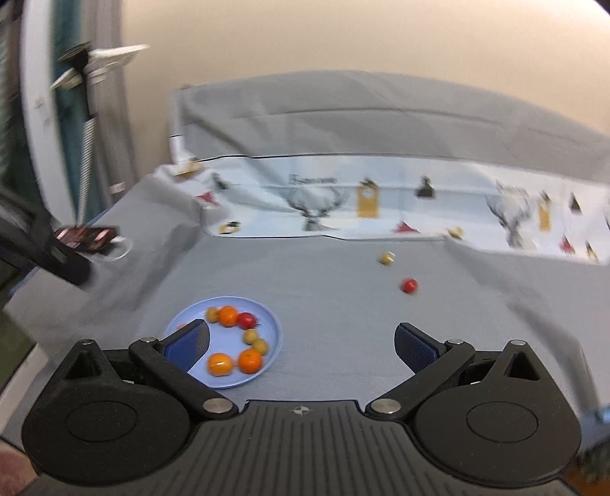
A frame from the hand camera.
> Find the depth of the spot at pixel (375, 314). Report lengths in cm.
50.3 cm
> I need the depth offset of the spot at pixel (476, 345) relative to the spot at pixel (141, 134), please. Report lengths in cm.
-56.3 cm
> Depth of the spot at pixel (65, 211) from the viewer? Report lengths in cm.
88.1 cm
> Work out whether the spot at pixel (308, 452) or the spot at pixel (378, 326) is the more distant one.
The spot at pixel (378, 326)
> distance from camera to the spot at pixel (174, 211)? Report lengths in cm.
60.5 cm
